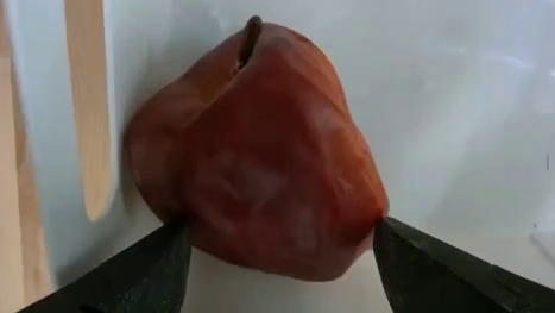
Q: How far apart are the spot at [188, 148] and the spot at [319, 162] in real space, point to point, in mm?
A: 36 mm
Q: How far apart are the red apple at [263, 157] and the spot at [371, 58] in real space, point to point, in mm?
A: 70 mm
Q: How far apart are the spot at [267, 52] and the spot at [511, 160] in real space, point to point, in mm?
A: 120 mm
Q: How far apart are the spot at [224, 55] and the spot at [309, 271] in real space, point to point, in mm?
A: 69 mm
